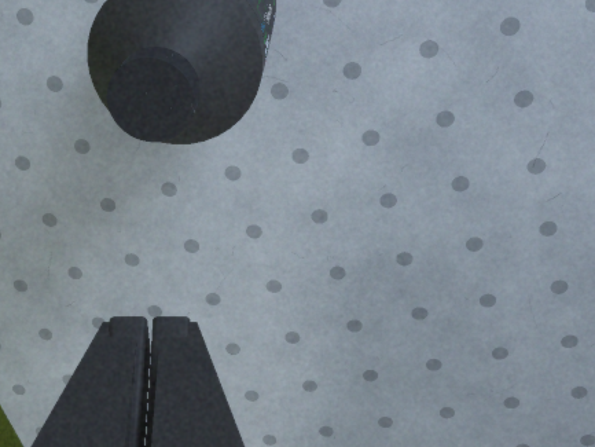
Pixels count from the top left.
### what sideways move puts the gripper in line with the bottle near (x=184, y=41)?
2 mm to the right.

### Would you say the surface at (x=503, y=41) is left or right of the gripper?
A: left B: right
B

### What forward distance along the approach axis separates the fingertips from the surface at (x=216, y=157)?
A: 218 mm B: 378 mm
A

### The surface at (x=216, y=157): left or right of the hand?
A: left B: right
B

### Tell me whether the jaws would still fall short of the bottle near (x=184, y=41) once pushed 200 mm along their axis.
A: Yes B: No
B

